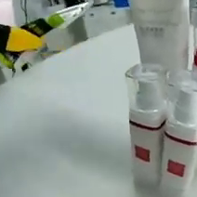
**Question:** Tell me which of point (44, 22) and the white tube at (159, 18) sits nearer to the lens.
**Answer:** white tube at (159, 18)

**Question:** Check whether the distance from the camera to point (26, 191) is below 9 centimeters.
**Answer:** No.

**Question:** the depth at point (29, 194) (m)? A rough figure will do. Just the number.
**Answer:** 0.20

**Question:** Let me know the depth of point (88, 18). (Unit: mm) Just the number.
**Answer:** 2985

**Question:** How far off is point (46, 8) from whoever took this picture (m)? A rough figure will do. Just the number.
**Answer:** 3.57

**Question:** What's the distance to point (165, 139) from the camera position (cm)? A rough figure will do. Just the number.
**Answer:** 14

